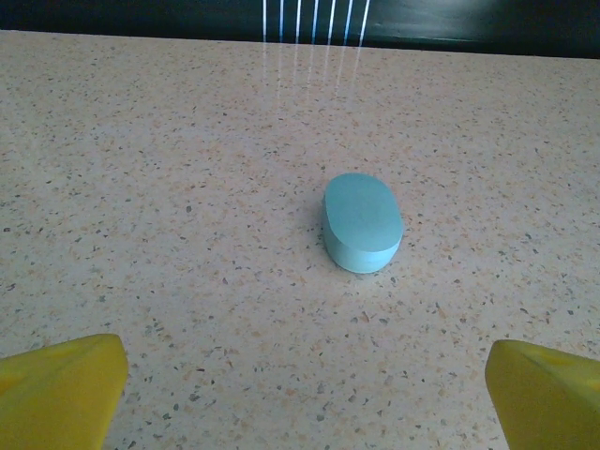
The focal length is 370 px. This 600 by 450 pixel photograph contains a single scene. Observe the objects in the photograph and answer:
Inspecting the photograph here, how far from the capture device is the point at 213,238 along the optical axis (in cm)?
20.9

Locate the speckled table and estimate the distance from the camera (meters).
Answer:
(141,170), 0.243 meters

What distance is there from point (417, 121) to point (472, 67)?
0.463 feet

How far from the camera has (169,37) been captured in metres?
0.413

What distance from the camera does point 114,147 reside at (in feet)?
0.842

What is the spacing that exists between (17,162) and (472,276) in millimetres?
295

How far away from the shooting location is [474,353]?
0.174 meters

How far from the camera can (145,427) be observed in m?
0.143

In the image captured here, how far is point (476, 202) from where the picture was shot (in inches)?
9.62

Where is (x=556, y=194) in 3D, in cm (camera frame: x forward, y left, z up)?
(25.5, -18.1, 2.1)

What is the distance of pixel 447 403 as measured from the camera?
0.157m

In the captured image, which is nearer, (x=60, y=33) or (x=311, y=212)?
(x=311, y=212)

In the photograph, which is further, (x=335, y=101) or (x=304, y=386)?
(x=335, y=101)

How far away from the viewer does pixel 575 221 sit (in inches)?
9.39

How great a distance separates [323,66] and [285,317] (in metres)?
0.274

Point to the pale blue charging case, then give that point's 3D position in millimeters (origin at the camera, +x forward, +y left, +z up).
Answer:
(363, 222), at (192, -33, 1)

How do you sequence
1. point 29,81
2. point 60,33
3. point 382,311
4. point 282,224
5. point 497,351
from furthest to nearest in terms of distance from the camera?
point 60,33
point 29,81
point 282,224
point 382,311
point 497,351

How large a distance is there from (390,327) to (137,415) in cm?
11.8

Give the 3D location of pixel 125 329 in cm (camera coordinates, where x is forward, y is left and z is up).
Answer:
(17.0, 8.2, -4.9)
